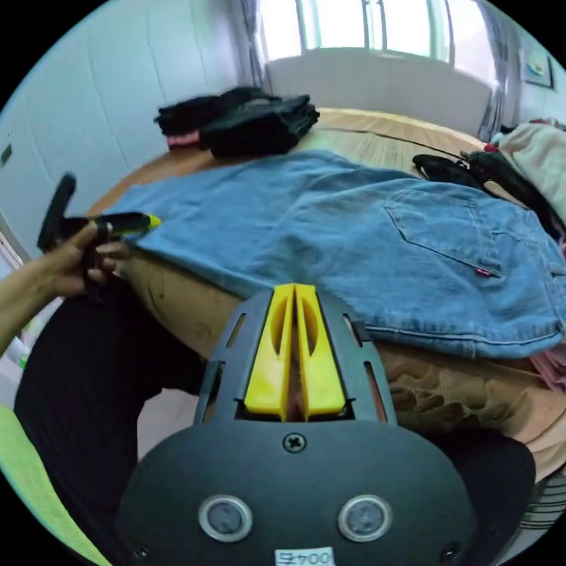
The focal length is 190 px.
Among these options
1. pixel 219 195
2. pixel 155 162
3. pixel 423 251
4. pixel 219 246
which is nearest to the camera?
pixel 423 251

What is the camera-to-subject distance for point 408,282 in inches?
6.47

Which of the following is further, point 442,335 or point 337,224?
point 337,224

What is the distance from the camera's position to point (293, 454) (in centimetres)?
3.9

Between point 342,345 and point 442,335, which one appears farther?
point 442,335

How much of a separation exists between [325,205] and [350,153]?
363mm

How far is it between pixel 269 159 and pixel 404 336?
18.42 inches

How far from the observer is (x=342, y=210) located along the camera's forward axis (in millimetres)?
251

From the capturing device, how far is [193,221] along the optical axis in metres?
0.305

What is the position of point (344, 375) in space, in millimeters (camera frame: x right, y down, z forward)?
(23, 35, 66)

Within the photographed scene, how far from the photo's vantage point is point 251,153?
55.9cm

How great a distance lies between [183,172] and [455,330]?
2.694 ft

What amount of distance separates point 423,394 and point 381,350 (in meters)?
0.067

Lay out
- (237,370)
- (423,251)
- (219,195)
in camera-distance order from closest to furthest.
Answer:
(237,370), (423,251), (219,195)

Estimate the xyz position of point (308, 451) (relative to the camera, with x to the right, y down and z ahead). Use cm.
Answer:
(0.6, 4.5, 4.0)

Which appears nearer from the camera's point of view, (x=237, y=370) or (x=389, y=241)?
(x=237, y=370)

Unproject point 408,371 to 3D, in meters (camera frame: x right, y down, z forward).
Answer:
(0.115, 0.081, 0.144)

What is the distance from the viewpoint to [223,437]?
4.4cm

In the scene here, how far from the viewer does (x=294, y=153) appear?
39.1 centimetres

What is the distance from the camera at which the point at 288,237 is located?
0.234 meters

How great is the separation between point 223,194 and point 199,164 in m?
0.428

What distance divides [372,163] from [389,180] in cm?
17.3

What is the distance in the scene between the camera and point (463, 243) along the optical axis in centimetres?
17.5
